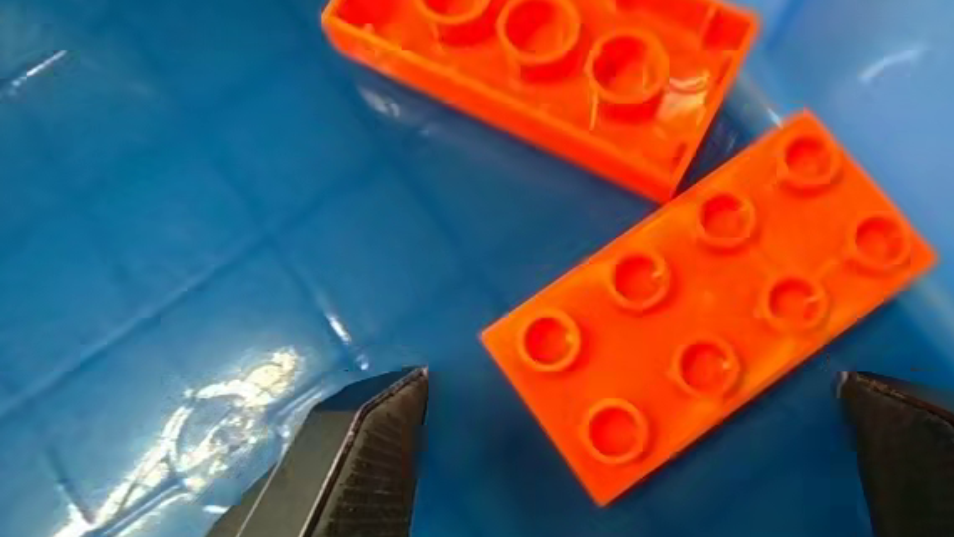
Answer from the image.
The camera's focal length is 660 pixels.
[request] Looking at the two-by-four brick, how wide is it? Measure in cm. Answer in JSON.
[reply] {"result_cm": 2.9}
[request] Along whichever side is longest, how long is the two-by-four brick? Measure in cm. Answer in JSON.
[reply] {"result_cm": 6.0}
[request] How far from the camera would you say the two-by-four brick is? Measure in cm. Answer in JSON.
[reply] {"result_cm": 9.4}
